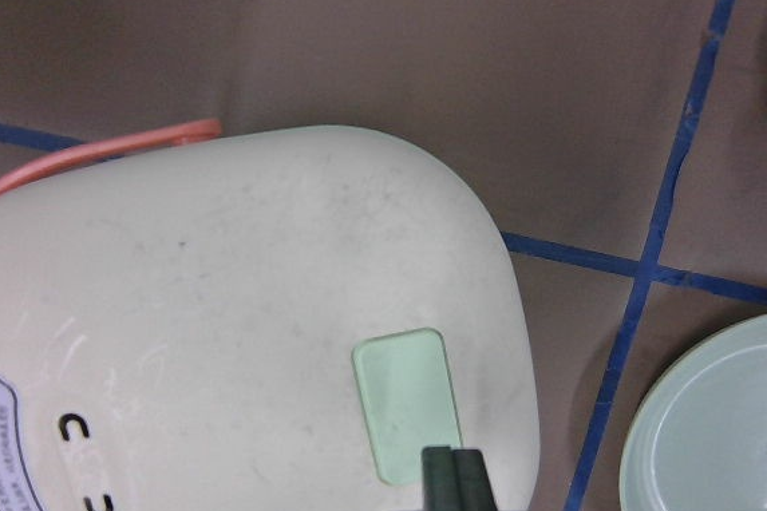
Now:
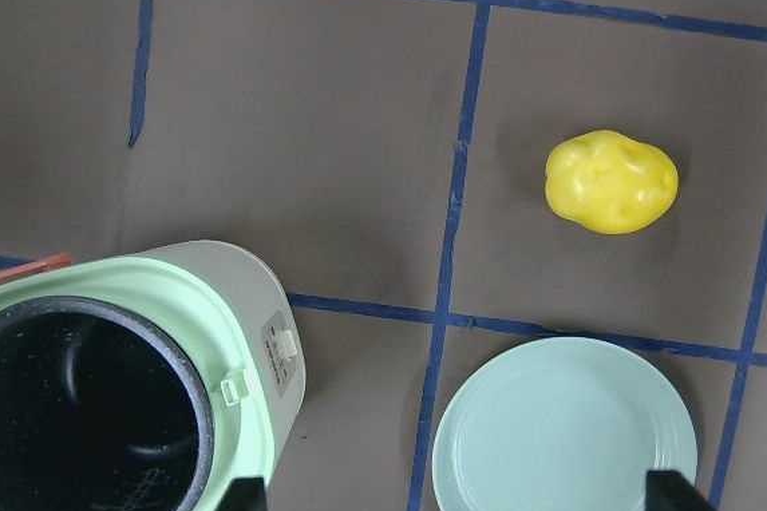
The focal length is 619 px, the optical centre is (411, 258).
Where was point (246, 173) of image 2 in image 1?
[412, 47]
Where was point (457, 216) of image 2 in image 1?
[690, 135]
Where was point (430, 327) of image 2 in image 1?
[630, 281]
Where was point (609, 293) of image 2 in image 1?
out of view
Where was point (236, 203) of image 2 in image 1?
[392, 89]
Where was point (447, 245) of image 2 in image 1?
[671, 174]
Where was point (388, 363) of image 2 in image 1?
[568, 324]
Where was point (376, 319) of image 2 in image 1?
[561, 265]
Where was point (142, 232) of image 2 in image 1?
[257, 117]
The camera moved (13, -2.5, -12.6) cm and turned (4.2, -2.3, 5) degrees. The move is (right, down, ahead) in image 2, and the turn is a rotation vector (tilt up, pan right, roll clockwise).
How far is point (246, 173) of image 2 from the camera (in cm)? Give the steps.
In image 1: (412, 47)
Lens distortion: small
Corrected for the turn = (412, 47) rotated by (-4.2, 2.3, -5) degrees = (420, 96)
Disparity in x = 420 − 246 = 174 px
Pixels from centre = 420 − 411 = 9 px
Depth = (focal length × move right − pixels from centre × move ahead) / disparity = (619 × 13 − 9 × (-12.6)) / 174 = (8047 − (-113.4)) / 174 = 8160.4 / 174 = 46.9 cm
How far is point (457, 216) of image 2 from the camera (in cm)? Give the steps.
In image 1: (690, 135)
Lens distortion: small
Corrected for the turn = (690, 135) rotated by (-4.2, 2.3, -5) degrees = (706, 155)
Disparity in x = 706 − 457 = 249 px
Pixels from centre = 706 − 411 = 295 px
Depth = (focal length × move right − pixels from centre × move ahead) / disparity = (619 × 13 − 295 × (-12.6)) / 249 = (8047 − (-3717)) / 249 = 11764 / 249 = 47.2 cm
